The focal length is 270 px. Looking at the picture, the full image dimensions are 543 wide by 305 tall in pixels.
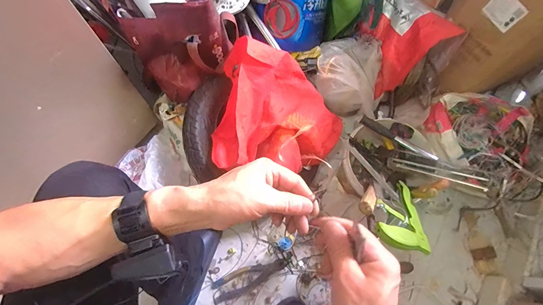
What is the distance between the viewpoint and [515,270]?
72.8 centimetres

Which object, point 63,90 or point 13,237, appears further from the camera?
point 63,90

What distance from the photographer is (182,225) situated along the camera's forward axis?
1.016 feet

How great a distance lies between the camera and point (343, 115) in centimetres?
90.0

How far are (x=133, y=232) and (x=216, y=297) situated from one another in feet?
1.683

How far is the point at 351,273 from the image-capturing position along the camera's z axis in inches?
10.56

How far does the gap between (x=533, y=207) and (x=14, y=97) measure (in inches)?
49.76

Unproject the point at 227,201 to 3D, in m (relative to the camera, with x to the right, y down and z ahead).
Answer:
(-0.047, 0.052, 0.290)

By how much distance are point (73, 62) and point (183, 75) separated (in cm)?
22.8

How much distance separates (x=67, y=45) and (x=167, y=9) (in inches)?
7.70

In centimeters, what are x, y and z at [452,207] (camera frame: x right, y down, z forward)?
(53.8, 16.2, 81.4)

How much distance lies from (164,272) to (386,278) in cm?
22.6

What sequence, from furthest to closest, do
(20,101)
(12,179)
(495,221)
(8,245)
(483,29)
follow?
(495,221) → (483,29) → (12,179) → (20,101) → (8,245)

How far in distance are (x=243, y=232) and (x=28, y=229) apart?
54.4 cm

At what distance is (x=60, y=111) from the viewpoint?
595 mm

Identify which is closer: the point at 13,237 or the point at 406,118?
the point at 13,237

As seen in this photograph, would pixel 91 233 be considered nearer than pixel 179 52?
Yes

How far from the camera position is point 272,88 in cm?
69.9

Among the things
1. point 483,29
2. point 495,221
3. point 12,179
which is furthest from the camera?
point 495,221

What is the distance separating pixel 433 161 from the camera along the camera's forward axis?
69.3cm

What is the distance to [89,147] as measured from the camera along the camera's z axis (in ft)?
2.292

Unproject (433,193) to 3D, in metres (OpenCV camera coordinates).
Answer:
(0.353, 0.088, 0.597)

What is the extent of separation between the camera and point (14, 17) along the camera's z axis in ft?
1.333
